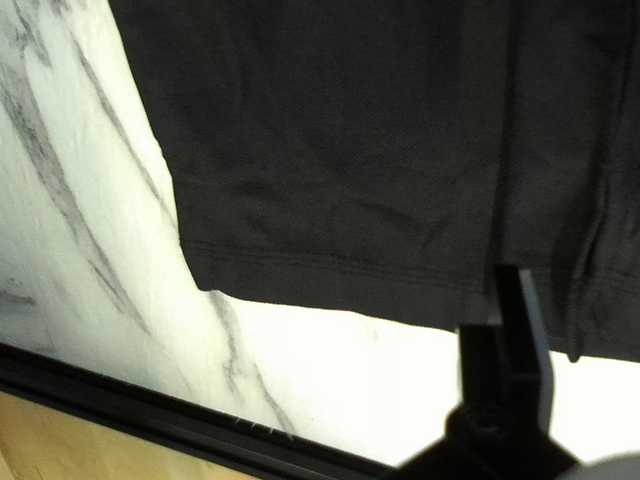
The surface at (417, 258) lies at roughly 0.226 meters from the camera.
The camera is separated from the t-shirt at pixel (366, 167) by 0.217 meters.
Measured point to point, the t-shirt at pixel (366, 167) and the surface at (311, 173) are 0.020 meters apart.
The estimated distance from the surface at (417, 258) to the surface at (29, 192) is 0.165 meters.
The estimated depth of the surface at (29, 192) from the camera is 0.299 meters.
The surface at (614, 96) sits 0.170 meters from the camera.
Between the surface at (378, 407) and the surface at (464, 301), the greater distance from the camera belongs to the surface at (378, 407).
